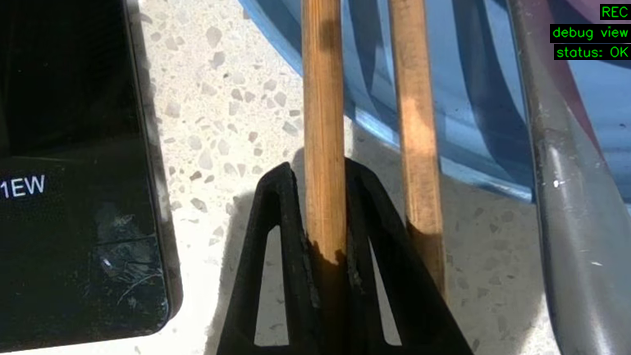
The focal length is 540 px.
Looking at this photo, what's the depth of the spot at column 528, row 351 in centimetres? 14.2
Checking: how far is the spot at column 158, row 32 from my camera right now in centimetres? 14.7
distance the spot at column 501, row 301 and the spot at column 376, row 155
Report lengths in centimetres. 5.0
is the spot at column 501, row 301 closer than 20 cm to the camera yep
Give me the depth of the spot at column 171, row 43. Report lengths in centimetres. 14.7
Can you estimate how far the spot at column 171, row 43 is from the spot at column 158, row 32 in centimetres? 0.5
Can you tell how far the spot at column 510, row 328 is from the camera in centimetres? 14.2
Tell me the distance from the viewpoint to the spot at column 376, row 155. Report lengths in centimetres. 14.5
